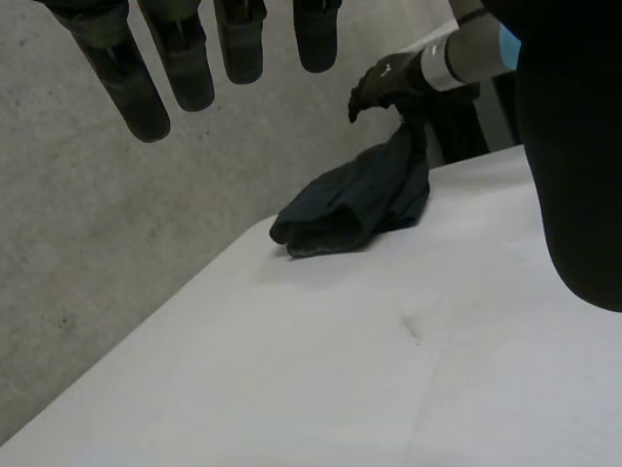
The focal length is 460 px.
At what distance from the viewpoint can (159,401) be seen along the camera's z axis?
0.48 m

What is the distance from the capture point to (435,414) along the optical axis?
0.30 meters

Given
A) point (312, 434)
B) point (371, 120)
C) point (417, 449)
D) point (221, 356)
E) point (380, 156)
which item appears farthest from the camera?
point (371, 120)

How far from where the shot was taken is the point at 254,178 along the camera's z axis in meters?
1.03

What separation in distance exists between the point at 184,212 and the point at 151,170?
0.313ft

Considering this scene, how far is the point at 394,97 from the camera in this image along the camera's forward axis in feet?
2.07

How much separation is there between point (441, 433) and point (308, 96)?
109.3cm

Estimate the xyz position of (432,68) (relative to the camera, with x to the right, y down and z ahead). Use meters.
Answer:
(0.149, -0.202, 0.557)

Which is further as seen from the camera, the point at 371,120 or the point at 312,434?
the point at 371,120

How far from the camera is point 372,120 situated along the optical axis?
60.16 inches

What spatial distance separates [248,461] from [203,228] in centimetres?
60.2

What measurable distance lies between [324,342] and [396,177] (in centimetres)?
26.3

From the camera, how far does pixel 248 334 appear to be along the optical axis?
1.716 ft

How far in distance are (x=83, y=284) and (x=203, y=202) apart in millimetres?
281

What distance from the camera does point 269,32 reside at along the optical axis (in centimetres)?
116.2

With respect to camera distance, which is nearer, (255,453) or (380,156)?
(255,453)

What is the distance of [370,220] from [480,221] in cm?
12.8

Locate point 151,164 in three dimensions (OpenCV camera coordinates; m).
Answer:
(-0.280, -0.121, 0.826)

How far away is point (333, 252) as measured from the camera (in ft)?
2.05

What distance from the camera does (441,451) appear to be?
0.888ft

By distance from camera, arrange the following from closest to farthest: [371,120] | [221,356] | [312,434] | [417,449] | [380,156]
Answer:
1. [417,449]
2. [312,434]
3. [221,356]
4. [380,156]
5. [371,120]

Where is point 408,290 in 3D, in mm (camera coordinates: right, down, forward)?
(97, 56, 451)

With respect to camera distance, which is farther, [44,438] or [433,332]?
[44,438]
